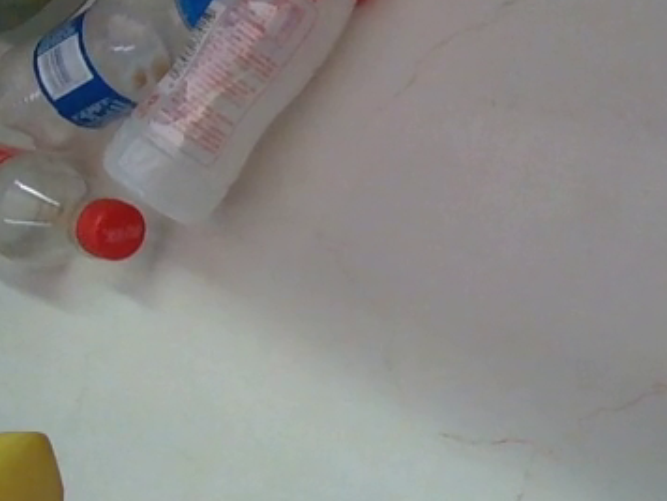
Q: What depth does the camera see the spot at pixel (311, 254) at? Measure in m. No need to be exact.
A: 0.33 m.
Q: What depth does the camera see the spot at pixel (564, 256) at? Measure in m. No need to be exact.
A: 0.26 m.
Q: distance camera the spot at pixel (332, 425)
Measure in m. No need to be exact.
A: 0.31 m.
Q: Depth to the spot at pixel (240, 205), please. Measure in m. No need to be exact.
A: 0.37 m.
Q: Estimate the distance from the camera to the spot at pixel (666, 432). Measure in m. No need to be exact.
A: 0.23 m.
